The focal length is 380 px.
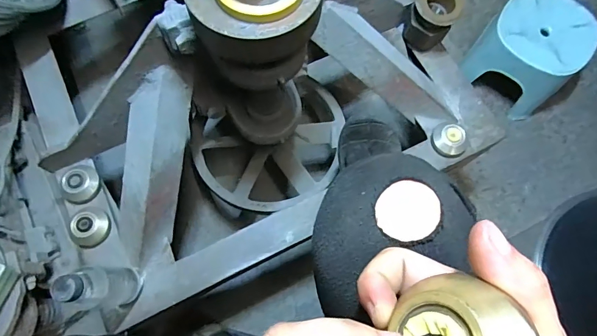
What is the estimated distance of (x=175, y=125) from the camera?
56.3 cm

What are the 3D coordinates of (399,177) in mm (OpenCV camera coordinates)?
(60, 6, 228)

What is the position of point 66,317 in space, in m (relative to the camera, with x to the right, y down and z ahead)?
(-0.451, 0.291, 0.745)

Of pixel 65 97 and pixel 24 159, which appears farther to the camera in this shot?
pixel 24 159

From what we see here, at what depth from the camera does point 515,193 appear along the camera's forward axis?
91.6cm

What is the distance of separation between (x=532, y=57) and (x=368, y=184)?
0.785m

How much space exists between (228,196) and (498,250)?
60.5 cm

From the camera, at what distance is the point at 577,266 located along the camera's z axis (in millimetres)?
807

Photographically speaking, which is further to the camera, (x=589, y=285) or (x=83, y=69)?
(x=83, y=69)

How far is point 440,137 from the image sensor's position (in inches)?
25.49

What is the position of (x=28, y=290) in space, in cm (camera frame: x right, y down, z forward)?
(-41.9, 19.0, 59.4)

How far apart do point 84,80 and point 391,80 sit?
853 millimetres

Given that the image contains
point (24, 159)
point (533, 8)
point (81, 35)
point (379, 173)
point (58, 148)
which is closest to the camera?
point (379, 173)

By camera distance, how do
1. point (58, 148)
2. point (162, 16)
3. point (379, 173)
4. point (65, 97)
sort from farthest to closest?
point (65, 97)
point (58, 148)
point (162, 16)
point (379, 173)

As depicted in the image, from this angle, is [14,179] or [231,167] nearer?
[14,179]

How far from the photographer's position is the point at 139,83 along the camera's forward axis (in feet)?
1.745

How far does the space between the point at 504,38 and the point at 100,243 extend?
0.892 m

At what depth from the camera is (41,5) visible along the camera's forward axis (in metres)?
0.606

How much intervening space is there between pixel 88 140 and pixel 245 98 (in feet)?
0.841

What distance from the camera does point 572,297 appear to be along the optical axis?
820 mm

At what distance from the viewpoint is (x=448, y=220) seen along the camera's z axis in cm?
22.3

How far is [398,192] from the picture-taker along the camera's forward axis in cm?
22.6

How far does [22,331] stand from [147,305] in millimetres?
202
